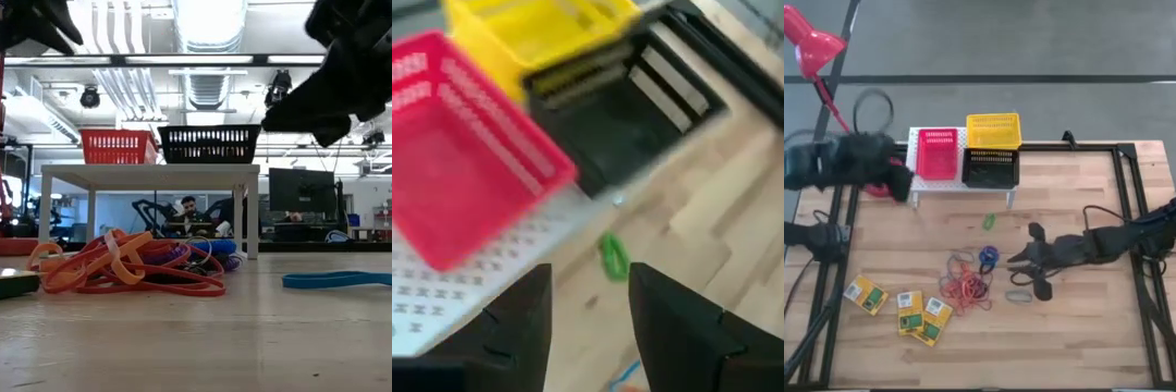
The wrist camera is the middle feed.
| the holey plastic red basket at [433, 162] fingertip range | 21.7cm |
